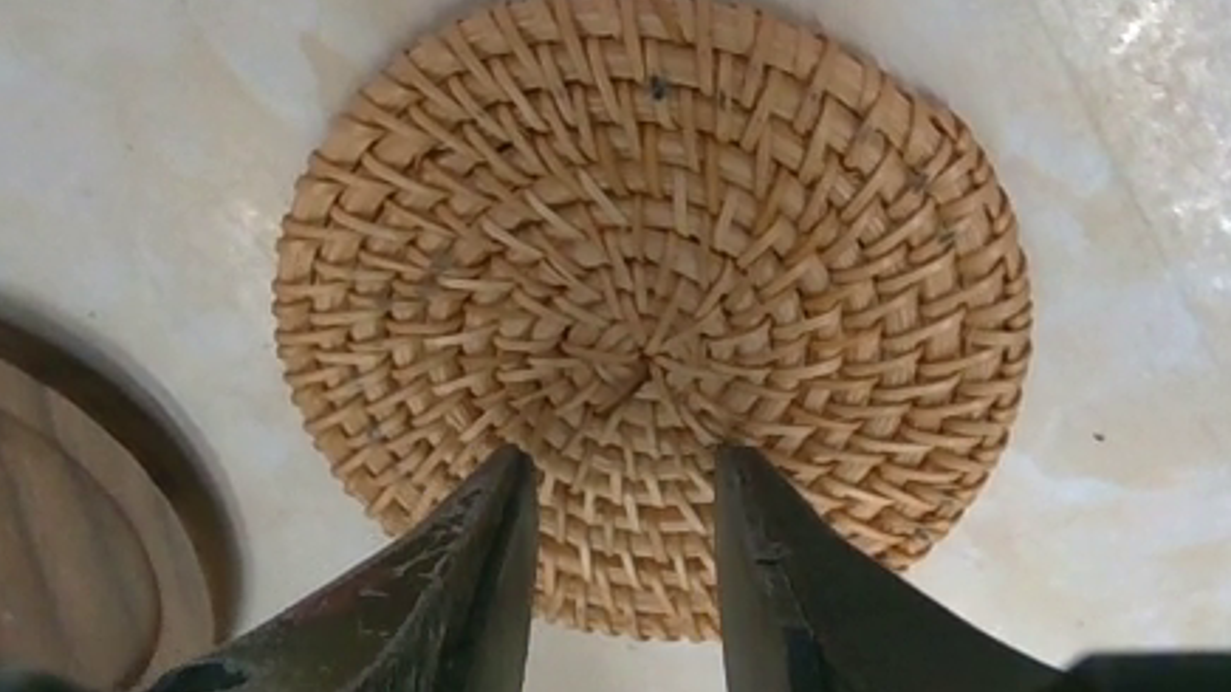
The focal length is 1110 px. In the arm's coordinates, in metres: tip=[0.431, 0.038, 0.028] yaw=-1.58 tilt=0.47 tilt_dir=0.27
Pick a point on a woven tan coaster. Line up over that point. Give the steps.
Woven tan coaster: at (619, 230)
Going straight down, the gripper lands at: (632, 455)
Error right in the picture ≈ -0.001 m
Error up in the picture ≈ 0.033 m
Picture right, in the arm's axes = (cos(yaw), sin(yaw)) = (cos(-1.58), sin(-1.58)) = (-0.009, -1.000)
Picture up, in the arm's axes = (-sin(yaw), cos(yaw)) = (1.000, -0.009)
Move = error right × picture right + error up × picture up = -0.001 × (-0.009, -1.000) + 0.033 × (1.000, -0.009) = (0.033, 0.001) m
New position = tip + move = (0.431, 0.038) + (0.033, 0.001) = (0.464, 0.039) m
Distance to move = √(0.033² + 0.001²) = 0.033 m
Lined up before moving (within 0.02 m)? 0.033 ≥ 0.02, so no
